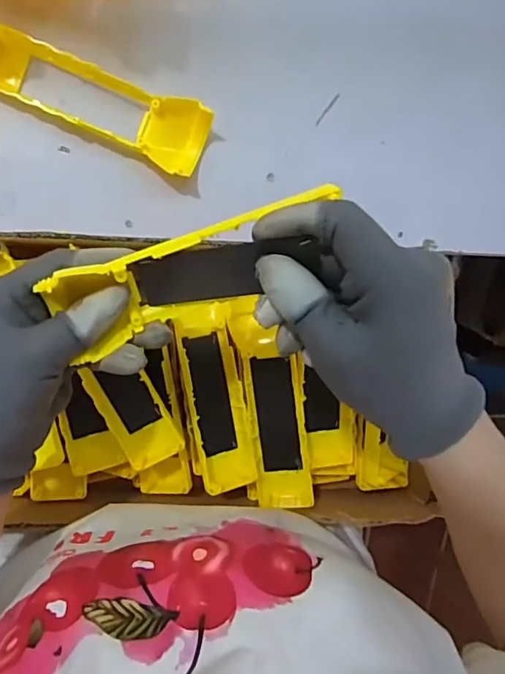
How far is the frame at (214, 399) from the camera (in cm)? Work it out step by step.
Opposite edges: (201, 304), (227, 492)
Actual span ≈ 14.3 cm
Apparent span = √((227 − 201)² + (492 − 304)²) = 190 px
Focal length ≈ 530 px
Distance = focal length × actual span ÷ apparent span = 530 × 14.3 ÷ 190 = 39.9 cm
